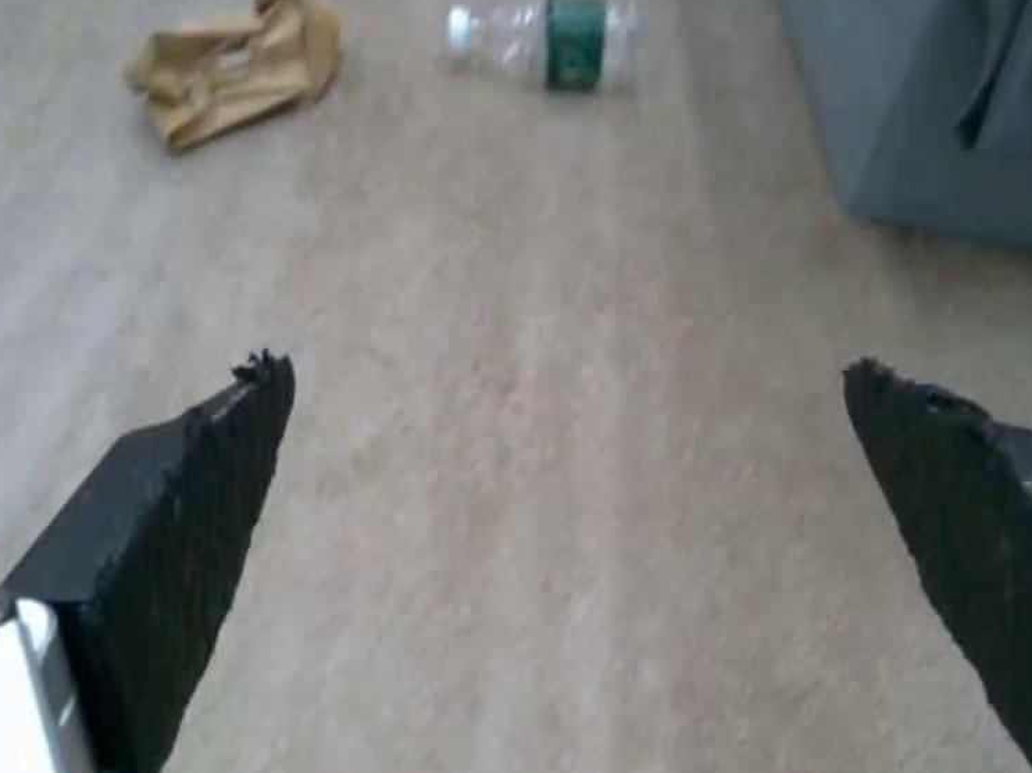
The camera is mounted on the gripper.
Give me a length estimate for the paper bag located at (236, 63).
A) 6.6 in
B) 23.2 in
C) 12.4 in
A) 6.6 in
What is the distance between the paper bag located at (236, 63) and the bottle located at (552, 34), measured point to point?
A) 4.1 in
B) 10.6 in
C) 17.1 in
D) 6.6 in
B) 10.6 in
